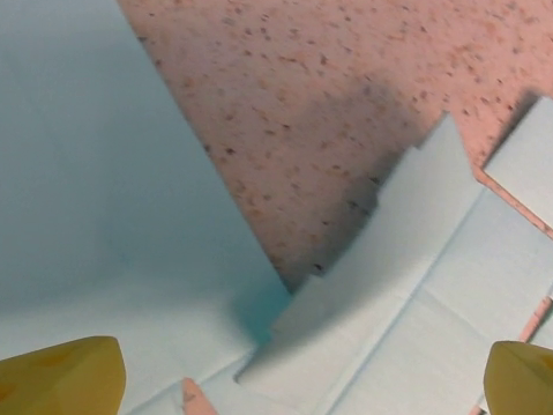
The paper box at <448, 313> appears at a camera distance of 15.1 cm.
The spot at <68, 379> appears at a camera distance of 7.7 cm.
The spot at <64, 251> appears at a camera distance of 14.2 cm.
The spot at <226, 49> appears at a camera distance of 15.3 cm.
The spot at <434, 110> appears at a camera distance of 15.6 cm.
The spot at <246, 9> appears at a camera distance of 15.4 cm.
